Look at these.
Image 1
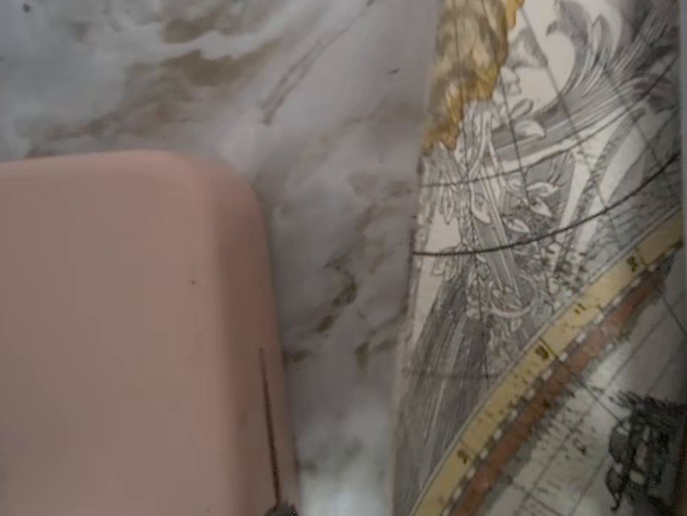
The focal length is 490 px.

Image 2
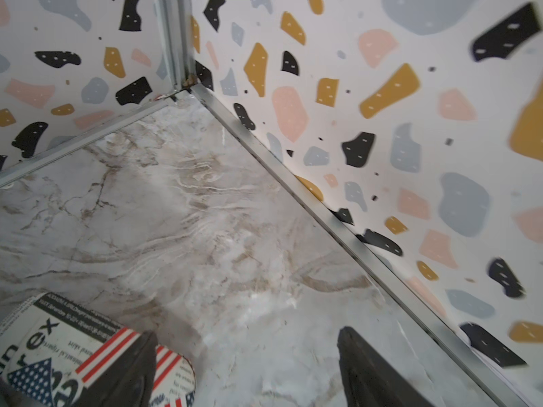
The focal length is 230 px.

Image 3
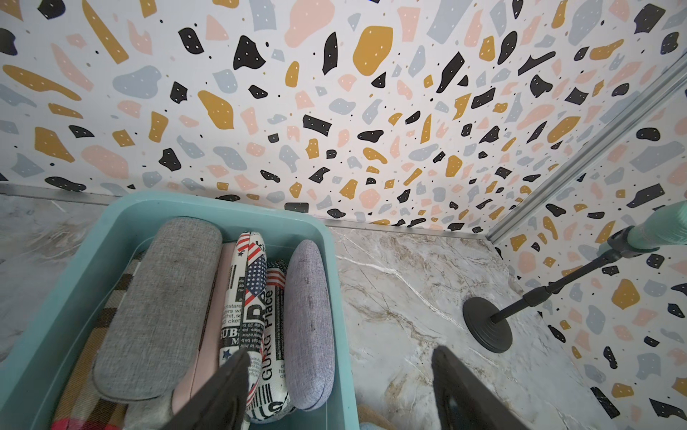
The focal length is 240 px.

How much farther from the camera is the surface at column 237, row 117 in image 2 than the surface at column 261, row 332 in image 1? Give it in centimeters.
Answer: 22.1 cm
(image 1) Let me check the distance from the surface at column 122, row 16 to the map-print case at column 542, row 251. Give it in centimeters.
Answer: Around 12.3 cm
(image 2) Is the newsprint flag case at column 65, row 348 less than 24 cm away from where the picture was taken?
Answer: Yes
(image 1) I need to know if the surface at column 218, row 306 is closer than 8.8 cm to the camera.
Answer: No
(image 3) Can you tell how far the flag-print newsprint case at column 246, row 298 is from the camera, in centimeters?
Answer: Around 22.8 cm
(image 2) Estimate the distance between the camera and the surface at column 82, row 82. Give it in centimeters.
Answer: Around 28.2 cm
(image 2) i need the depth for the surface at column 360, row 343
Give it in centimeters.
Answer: Around 8.3 cm
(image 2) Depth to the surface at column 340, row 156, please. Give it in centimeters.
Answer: Around 26.9 cm
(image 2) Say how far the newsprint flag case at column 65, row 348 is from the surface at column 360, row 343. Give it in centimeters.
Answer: Around 20.4 cm
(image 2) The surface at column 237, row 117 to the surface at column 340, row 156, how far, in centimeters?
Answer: Around 16.9 cm
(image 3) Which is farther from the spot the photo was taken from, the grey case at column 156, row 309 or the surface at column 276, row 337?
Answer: The surface at column 276, row 337
